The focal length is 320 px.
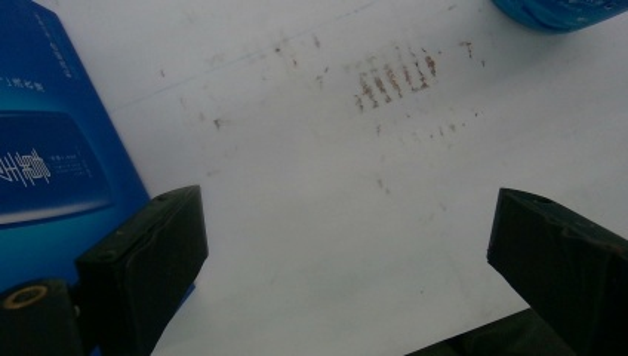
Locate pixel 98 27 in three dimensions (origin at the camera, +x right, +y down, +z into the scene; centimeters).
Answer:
(-17.0, -11.9, 25.1)

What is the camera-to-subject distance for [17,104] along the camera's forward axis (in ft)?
0.57

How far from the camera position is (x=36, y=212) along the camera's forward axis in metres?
0.16

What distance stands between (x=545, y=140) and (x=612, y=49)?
0.09 meters

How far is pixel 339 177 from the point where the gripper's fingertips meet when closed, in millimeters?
160

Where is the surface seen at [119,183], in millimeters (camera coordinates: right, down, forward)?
(-144, 4, 235)

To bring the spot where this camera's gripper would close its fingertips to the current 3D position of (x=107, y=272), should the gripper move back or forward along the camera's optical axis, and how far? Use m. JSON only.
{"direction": "back", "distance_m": 0.055}

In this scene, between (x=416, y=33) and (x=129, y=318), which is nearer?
(x=129, y=318)

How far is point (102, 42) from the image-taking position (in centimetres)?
25.2

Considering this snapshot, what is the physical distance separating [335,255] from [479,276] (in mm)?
132

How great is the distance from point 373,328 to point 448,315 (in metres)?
0.07

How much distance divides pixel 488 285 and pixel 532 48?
207mm

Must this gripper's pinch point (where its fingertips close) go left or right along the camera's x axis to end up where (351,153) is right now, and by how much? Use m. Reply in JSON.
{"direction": "right", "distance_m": 0.022}

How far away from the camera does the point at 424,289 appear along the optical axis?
0.948 feet

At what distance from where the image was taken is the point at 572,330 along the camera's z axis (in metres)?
0.07

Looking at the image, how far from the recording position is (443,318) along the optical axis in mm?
294

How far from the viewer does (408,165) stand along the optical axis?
0.27 m

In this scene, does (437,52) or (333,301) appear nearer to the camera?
(437,52)

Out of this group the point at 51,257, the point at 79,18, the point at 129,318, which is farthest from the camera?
the point at 79,18

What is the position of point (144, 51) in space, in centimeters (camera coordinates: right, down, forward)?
(-13.5, -10.1, 25.4)

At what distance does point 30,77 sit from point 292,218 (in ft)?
0.65

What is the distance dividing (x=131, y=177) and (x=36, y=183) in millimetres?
87

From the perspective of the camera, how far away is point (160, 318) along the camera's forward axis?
2.81 inches

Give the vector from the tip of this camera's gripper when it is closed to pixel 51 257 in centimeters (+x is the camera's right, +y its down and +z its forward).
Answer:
(-14.1, 3.2, 4.6)

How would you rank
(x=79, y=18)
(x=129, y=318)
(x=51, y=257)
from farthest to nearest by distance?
(x=79, y=18) → (x=51, y=257) → (x=129, y=318)

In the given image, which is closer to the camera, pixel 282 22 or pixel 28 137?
pixel 28 137

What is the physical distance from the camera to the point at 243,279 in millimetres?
282
